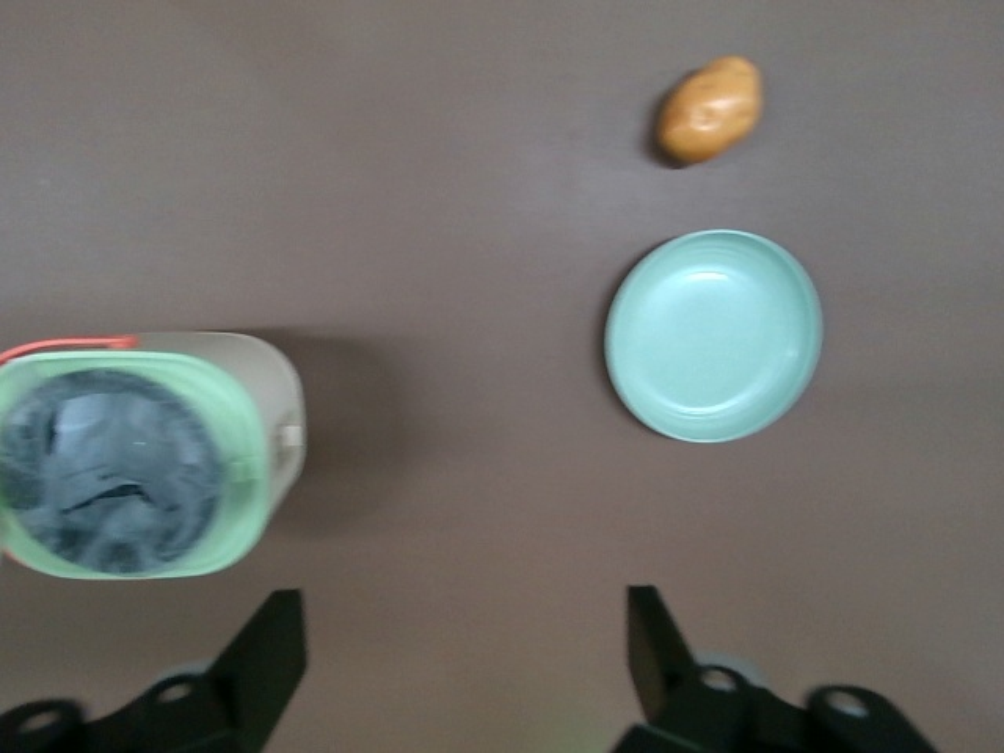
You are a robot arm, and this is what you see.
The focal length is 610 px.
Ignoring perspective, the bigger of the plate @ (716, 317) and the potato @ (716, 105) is the plate.
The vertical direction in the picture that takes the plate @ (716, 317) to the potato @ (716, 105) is up.
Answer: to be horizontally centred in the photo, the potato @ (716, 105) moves left.
